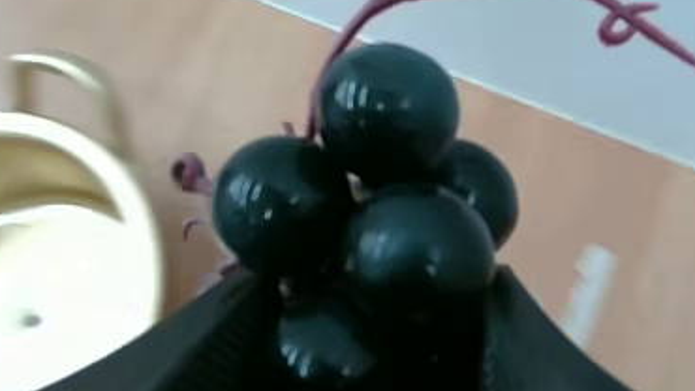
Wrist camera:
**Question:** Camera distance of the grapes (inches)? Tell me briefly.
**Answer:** Looks like 4.1 inches.

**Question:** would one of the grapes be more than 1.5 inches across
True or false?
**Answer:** false

